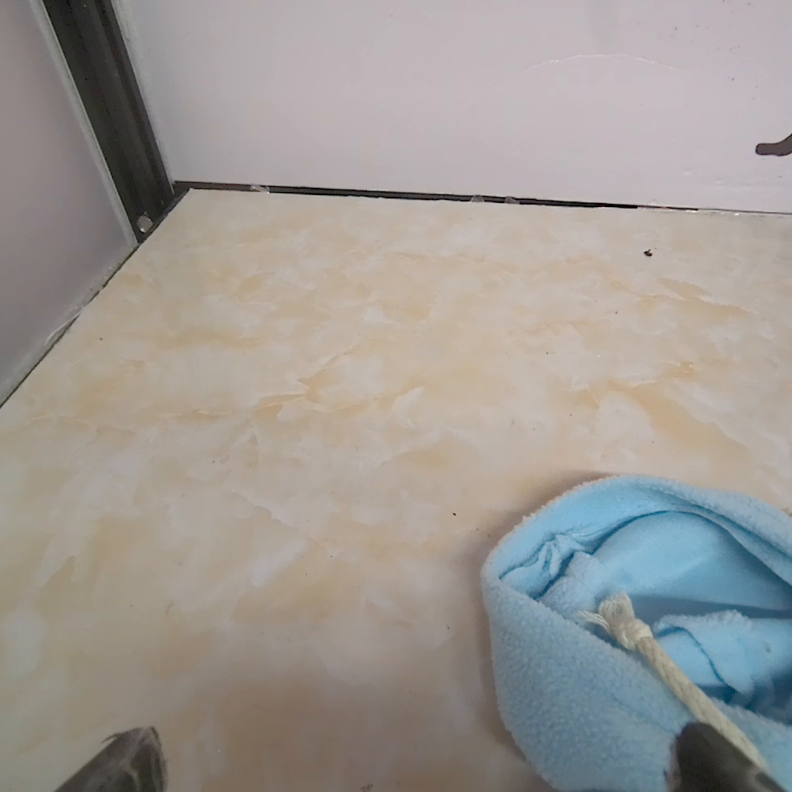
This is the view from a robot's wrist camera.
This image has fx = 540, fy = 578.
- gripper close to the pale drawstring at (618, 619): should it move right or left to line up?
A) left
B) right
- B)
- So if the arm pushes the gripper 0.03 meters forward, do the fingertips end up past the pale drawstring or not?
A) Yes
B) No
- B)
